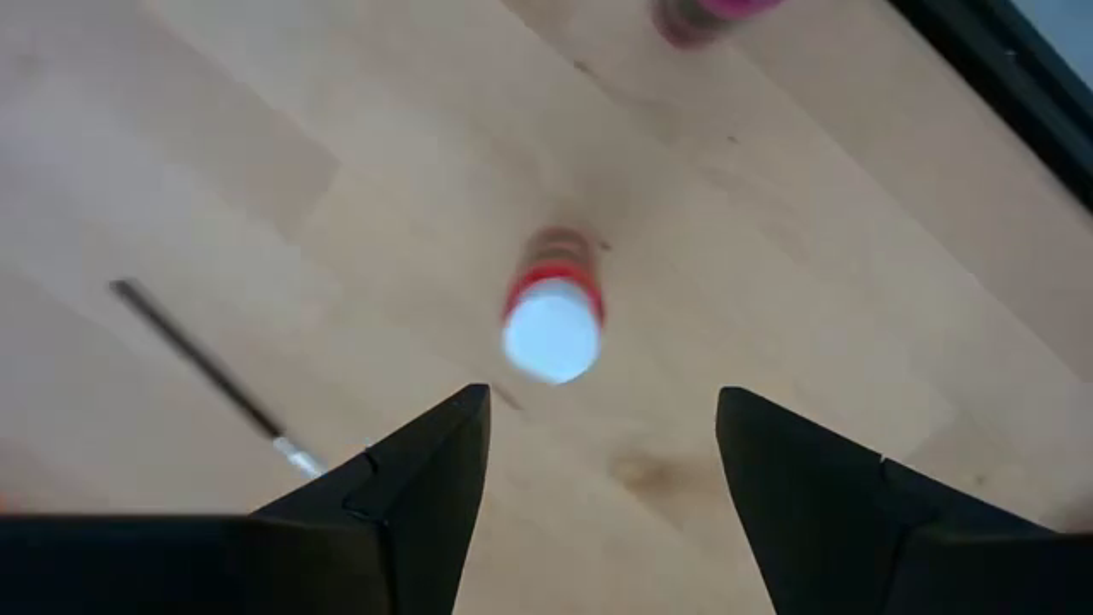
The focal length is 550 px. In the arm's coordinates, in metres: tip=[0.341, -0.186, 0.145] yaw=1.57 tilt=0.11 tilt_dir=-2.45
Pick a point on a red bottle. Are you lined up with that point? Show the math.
Red bottle: at (554, 318)
Where the gripper would land: (600, 336)
Gap right in the picture ~ -0.013 m
Gap up in the picture ~ 0.005 m
Picture right, in the arm's axes = (cos(yaw), sin(yaw)) = (cos(1.57), sin(1.57)) = (0.001, 1.000)
Picture up, in the arm's axes = (-sin(yaw), cos(yaw)) = (-1.000, 0.001)
Move = gap right * picture right + gap up * picture up = -0.013 * (0.001, 1.000) + 0.005 * (-1.000, 0.001) = (-0.005, -0.013) m
New position = tip + move = (0.341, -0.186) + (-0.005, -0.013) = (0.336, -0.199) m
Length of the move = sqrt((-0.005)**2 + (-0.013)**2) = 0.014 m
Lined up (within 0.02 m)? 0.014 < 0.02, so yes
